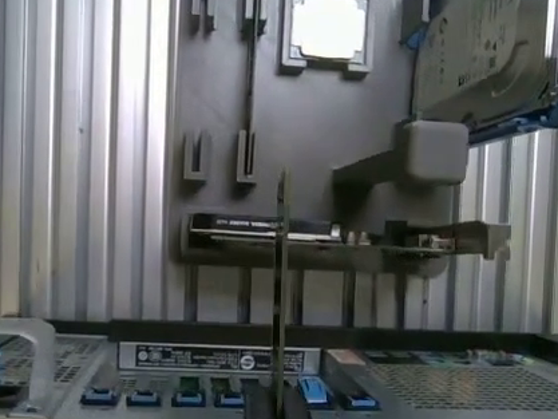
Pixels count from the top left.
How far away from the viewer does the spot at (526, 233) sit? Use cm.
43 cm
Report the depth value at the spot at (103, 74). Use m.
0.38 m
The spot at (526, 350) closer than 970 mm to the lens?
yes
